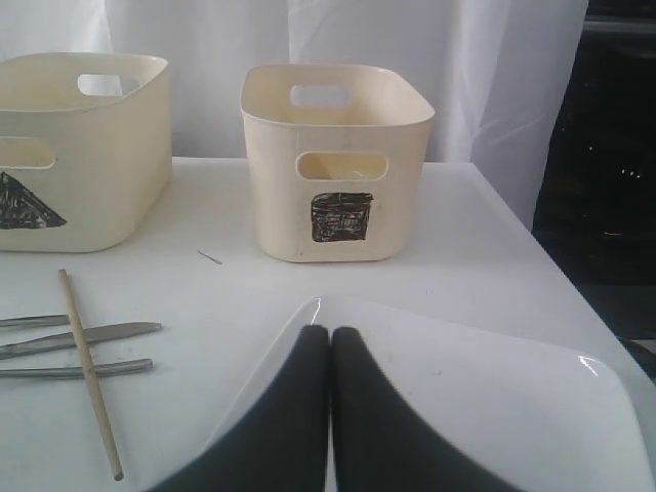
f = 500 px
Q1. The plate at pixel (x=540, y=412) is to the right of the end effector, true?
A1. Yes

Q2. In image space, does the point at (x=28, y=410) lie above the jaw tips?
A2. No.

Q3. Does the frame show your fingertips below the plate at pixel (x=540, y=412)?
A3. No.

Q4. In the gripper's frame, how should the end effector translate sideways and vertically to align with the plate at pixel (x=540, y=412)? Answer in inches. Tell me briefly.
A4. Move the gripper 5.5 inches right and 6.0 inches down.

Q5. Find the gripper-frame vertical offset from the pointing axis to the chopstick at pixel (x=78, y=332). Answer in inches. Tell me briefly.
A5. Move 5.1 inches down.

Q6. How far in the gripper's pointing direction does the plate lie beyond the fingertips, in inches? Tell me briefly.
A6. 6.3 inches.

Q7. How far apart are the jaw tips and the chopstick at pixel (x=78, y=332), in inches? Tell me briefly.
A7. Close to 12.2 inches.

